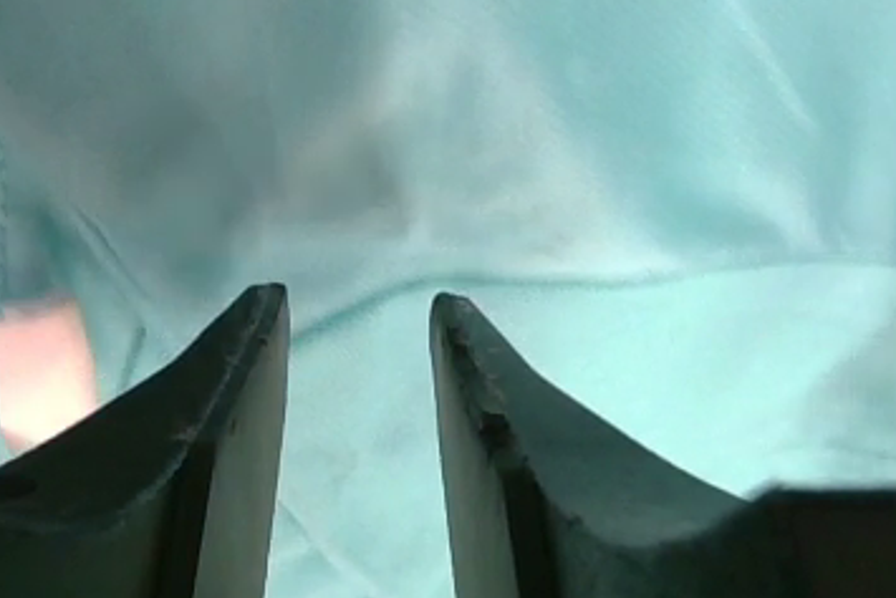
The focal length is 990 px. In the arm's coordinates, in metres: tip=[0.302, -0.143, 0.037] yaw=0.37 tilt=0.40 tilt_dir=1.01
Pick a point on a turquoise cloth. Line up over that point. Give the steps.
Turquoise cloth: at (730, 44)
Going straight down, the gripper lands at: (335, 262)
Gap right in the image ≈ 0.063 m
Gap up in the image ≈ 0.031 m
Image right, in the arm's axes = (cos(yaw), sin(yaw)) = (cos(0.37), sin(0.37)) = (0.932, 0.362)
Image up, in the arm's axes = (-sin(yaw), cos(yaw)) = (-0.362, 0.932)
Move = gap right × image right + gap up × image up = 0.063 × (0.932, 0.362) + 0.031 × (-0.362, 0.932) = (0.047, 0.052) m
Target = tip + move = (0.302, -0.143) + (0.047, 0.052) = (0.349, -0.091) m
Distance to move = √(0.047² + 0.052²) = 0.070 m
Lined up before the move (within 0.02 m)? 0.070 ≥ 0.02, so no
